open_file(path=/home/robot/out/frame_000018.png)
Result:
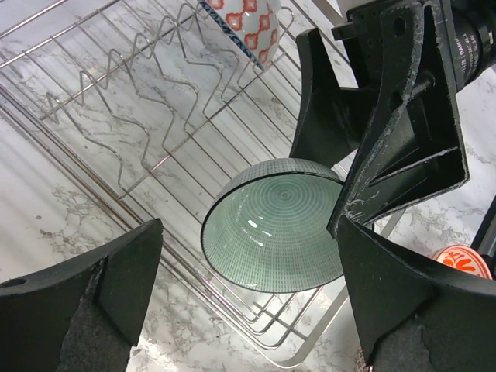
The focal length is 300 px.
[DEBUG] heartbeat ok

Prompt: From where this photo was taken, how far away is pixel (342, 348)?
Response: around 38.3 centimeters

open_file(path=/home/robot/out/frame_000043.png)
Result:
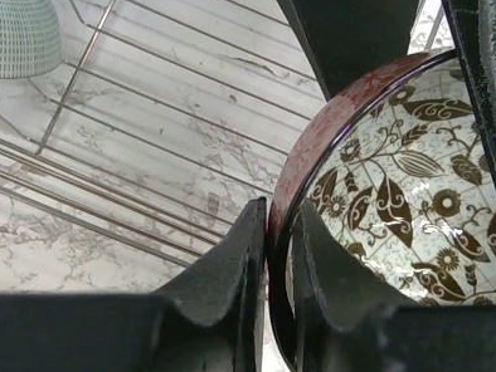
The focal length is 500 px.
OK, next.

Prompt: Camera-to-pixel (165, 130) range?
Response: around 37.9 centimeters

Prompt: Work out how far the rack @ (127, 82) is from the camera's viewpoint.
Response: around 38.0 centimeters

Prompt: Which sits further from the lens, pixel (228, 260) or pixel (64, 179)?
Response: pixel (64, 179)

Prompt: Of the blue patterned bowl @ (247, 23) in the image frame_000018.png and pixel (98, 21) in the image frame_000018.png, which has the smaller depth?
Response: the blue patterned bowl @ (247, 23) in the image frame_000018.png

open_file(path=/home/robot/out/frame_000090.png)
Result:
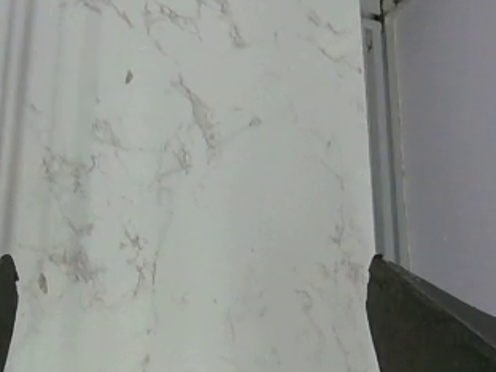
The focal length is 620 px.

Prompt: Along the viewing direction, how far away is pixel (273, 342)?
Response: around 48.3 centimeters

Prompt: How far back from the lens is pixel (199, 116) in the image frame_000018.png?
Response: around 37.3 centimeters

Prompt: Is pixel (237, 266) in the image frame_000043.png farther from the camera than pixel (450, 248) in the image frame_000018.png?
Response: no

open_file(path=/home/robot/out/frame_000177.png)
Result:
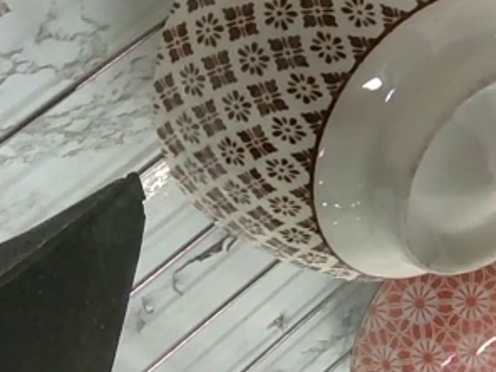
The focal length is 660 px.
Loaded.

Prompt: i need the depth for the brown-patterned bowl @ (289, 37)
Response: around 13.2 centimeters

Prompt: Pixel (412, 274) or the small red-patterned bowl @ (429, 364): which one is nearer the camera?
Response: pixel (412, 274)

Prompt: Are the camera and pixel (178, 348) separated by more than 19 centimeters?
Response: yes

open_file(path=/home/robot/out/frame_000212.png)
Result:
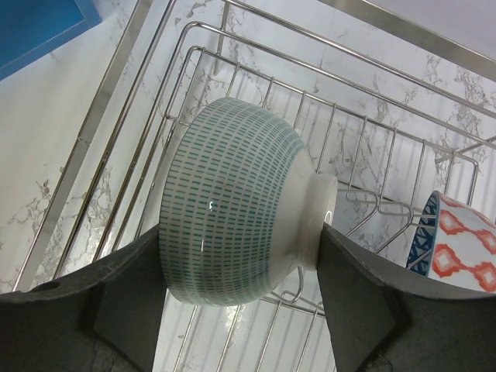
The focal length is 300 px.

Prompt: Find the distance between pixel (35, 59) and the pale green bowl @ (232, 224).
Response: around 24.2 centimeters

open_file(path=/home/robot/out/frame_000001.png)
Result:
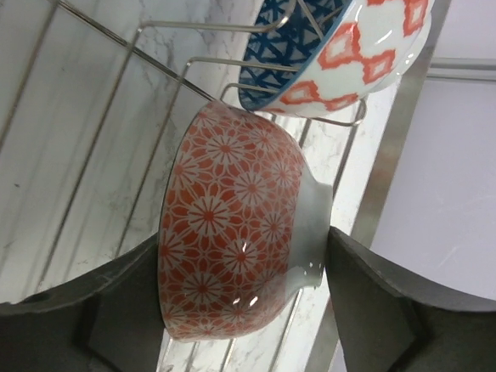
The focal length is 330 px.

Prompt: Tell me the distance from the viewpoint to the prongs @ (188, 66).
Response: around 19.8 centimeters

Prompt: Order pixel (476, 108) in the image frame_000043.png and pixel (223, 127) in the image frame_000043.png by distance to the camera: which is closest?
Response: pixel (476, 108) in the image frame_000043.png

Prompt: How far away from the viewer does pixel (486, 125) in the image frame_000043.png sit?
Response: around 10.6 centimeters

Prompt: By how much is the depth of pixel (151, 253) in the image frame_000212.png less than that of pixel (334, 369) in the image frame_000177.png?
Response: 18.2 centimeters

